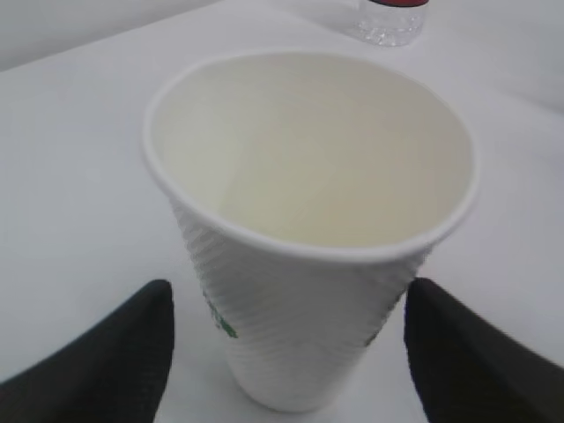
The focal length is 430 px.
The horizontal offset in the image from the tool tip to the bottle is 0.095 m right.
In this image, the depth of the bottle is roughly 0.398 m.
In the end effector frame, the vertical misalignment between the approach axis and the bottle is 0.079 m up.
